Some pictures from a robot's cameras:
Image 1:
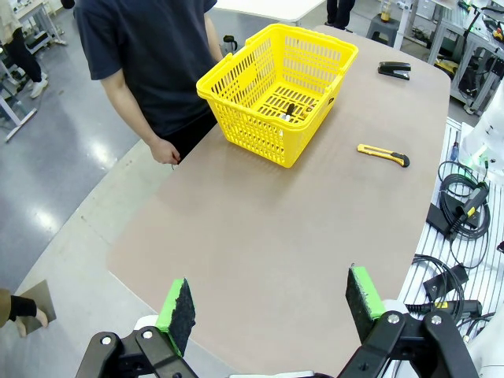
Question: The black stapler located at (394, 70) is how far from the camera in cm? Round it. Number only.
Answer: 83

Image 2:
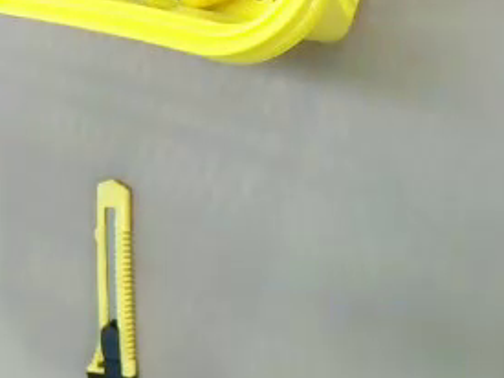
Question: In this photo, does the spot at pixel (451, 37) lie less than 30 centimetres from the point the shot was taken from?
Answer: No

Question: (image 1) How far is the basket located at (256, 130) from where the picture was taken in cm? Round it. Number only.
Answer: 58

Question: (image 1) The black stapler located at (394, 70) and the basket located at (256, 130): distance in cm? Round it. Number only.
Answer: 61

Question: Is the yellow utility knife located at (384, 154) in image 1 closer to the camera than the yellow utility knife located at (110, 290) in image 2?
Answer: No

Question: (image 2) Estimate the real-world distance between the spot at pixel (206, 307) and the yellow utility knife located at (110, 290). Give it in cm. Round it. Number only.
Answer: 7

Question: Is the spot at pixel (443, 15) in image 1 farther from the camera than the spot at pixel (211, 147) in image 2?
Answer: Yes

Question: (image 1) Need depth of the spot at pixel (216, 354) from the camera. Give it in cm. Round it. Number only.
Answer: 48

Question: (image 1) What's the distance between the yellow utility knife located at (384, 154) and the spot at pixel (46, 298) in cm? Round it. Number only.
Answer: 192

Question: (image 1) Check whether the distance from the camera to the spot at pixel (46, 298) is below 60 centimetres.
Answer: No

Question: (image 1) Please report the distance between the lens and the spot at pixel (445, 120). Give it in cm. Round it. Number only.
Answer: 74

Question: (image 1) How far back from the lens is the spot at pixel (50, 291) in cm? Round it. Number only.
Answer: 139

